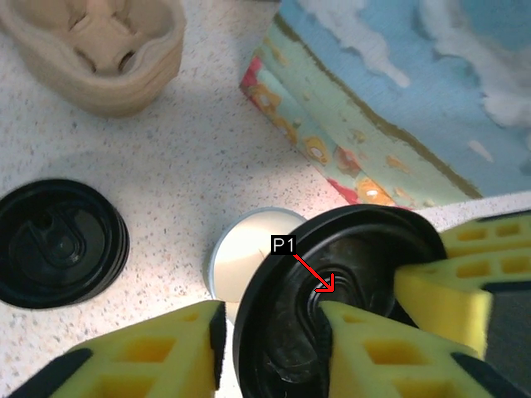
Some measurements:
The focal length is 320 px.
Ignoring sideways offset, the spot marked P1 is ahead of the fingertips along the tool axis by 3 cm.
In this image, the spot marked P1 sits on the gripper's right.
